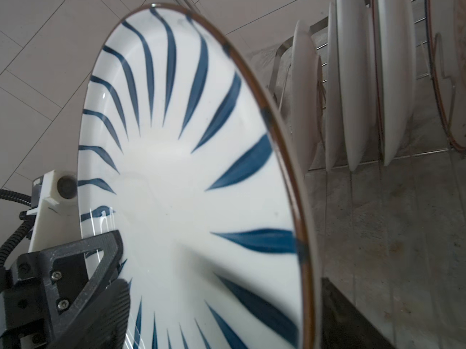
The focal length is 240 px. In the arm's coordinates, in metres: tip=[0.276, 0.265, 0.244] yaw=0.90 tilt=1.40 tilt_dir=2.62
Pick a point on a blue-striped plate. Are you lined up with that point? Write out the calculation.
Blue-striped plate: at (190, 178)
Where the gripper would land, going straight down: (229, 302)
Gap right in the picture ≈ 0.009 m, ignoring height (the point only appears left of the landing spot because of the viewpoint)
Gap up in the picture ≈ 0.035 m
Picture right, in the arm's axes = (cos(yaw), sin(yaw)) = (cos(0.90), sin(0.90)) = (0.622, 0.783)
Picture up, in the arm's axes = (-sin(yaw), cos(yaw)) = (-0.783, 0.622)
Move = gap right · picture right + gap up · picture up = 0.009 · (0.622, 0.783) + 0.035 · (-0.783, 0.622) = (-0.022, 0.029) m
Target = tip + move = (0.276, 0.265) + (-0.022, 0.029) = (0.254, 0.294) m
Distance to move = √((-0.022)² + 0.029²) = 0.036 m
Lined up (within 0.02 m)? 0.036 ≥ 0.02, so no
